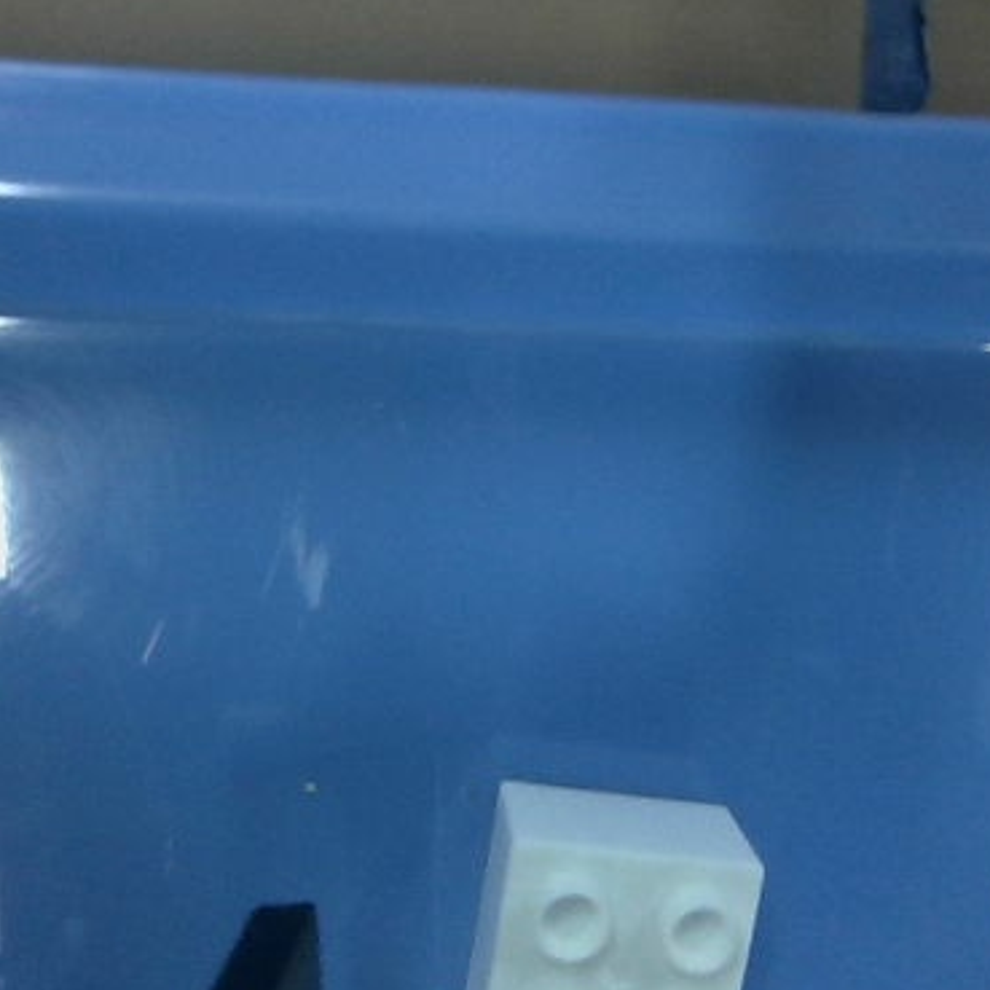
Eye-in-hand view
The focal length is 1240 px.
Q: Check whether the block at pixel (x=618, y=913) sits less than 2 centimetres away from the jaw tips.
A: Yes
